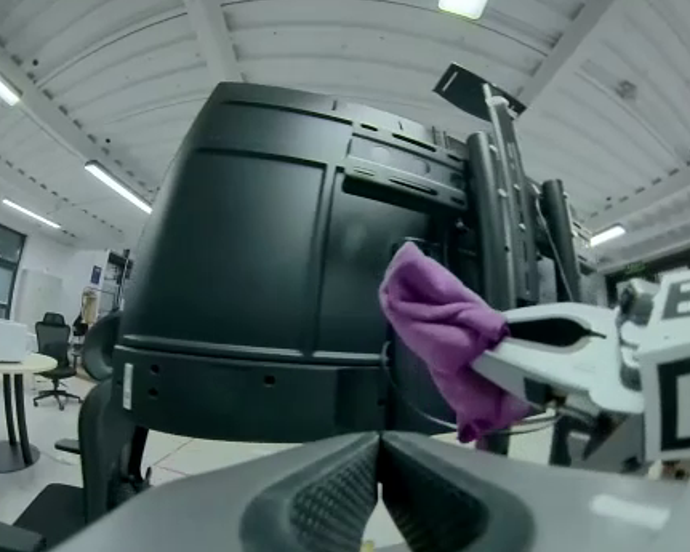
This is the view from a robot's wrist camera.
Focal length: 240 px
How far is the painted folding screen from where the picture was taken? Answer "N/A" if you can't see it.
N/A
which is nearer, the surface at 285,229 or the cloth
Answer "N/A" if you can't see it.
the cloth
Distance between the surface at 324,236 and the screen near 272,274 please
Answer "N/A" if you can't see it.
98 mm
